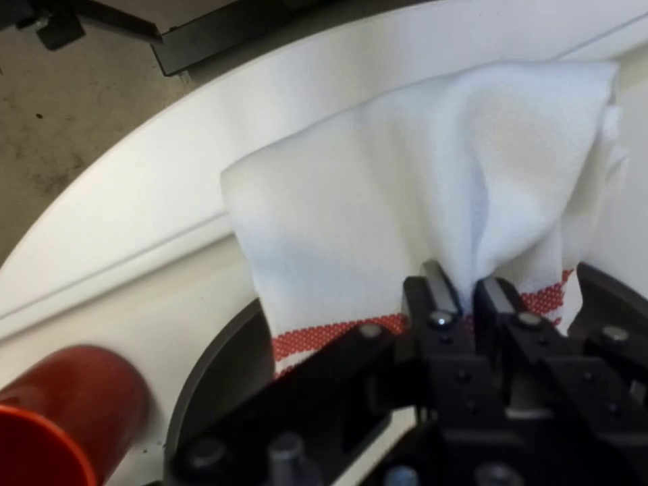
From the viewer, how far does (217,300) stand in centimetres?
32.4

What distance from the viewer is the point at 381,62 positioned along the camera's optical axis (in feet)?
0.89

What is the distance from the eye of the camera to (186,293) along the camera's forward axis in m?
0.33

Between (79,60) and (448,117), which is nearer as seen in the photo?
(448,117)

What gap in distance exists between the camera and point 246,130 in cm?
29.2

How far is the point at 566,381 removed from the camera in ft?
0.31

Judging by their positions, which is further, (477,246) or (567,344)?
(477,246)

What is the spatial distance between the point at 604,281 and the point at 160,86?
1.06 metres

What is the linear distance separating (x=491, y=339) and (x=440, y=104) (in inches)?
2.81

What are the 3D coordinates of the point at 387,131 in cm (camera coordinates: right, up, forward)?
(2.1, 3.6, 16.0)

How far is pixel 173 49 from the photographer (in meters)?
0.99

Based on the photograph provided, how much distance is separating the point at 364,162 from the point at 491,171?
41 mm

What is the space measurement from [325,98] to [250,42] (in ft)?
2.68

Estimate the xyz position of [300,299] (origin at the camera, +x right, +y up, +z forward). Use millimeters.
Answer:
(-8, -20, 179)

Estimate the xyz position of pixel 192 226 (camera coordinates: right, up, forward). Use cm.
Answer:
(-8.0, 1.0, 31.0)

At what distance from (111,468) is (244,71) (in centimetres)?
24.3

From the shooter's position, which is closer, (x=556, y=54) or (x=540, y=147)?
(x=540, y=147)

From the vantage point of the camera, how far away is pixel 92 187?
1.033 ft

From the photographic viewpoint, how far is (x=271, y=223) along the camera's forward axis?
17.5 centimetres

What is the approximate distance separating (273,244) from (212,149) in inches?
5.57

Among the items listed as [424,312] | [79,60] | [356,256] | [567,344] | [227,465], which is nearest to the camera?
[227,465]

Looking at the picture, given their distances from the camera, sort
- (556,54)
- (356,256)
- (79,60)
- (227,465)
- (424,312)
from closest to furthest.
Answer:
(227,465)
(424,312)
(356,256)
(556,54)
(79,60)

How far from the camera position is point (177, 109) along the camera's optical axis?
0.29 metres
